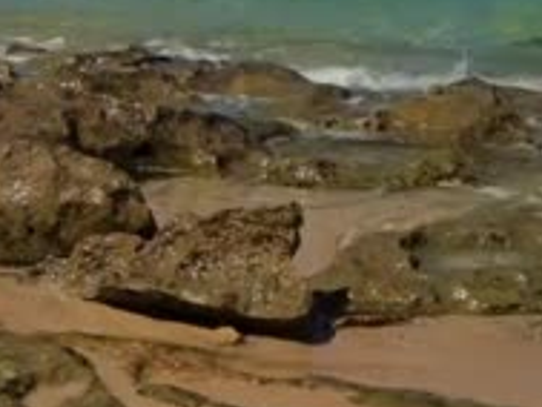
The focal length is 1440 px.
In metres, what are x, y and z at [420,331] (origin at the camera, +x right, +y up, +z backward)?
(0.65, -0.56, -6.30)

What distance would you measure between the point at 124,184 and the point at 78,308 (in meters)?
1.13

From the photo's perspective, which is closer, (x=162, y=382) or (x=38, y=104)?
(x=162, y=382)

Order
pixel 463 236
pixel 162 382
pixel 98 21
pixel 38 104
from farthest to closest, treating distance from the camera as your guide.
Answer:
1. pixel 98 21
2. pixel 38 104
3. pixel 463 236
4. pixel 162 382

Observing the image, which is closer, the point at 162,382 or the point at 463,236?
the point at 162,382

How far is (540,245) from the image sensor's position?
7.14 m

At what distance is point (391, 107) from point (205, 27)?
326 inches

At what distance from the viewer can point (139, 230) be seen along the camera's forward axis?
696 centimetres

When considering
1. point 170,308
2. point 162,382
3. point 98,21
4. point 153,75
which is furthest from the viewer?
point 98,21

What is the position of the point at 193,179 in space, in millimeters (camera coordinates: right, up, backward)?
(-502, 161, -9379)

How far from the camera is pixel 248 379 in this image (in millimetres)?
5248

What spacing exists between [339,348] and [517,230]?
1.76 metres

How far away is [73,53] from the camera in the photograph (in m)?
16.0

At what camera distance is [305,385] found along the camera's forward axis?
5.23 metres

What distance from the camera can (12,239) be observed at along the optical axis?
6.78 m

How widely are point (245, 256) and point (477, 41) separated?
12.5m

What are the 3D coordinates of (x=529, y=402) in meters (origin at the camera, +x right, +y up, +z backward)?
(0.96, -0.74, -5.36)

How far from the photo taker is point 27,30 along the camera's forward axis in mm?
19350

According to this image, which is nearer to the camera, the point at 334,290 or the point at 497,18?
the point at 334,290

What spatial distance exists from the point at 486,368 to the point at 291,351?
79 centimetres

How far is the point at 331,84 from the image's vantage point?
45.1 ft

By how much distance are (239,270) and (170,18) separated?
50.0 ft

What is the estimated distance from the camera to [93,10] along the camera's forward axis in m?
22.2
